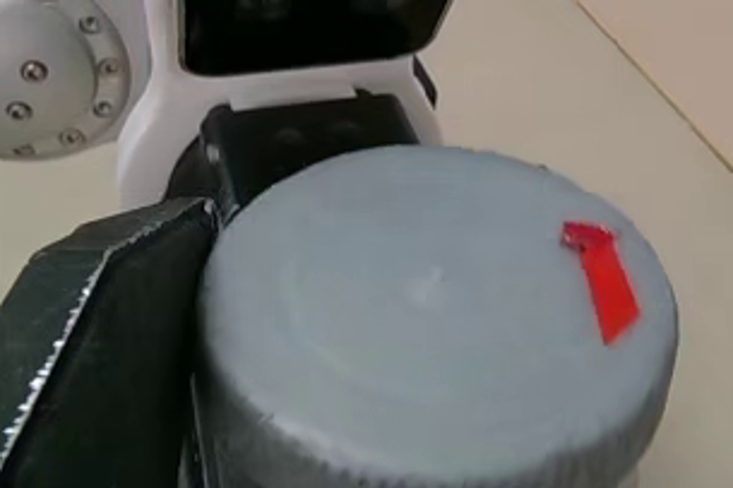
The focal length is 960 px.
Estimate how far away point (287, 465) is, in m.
0.078
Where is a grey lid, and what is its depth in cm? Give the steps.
Pixel: (428, 313)
Edges: (205, 343), (676, 343)
Apparent size = 676 - 205 = 471 px
Physical size ≈ 4.3 cm
Depth = focal length · physical size / apparent size = 960 · 4.3 / 471 = 8.8 cm
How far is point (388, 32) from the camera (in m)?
0.152
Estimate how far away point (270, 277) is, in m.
0.092
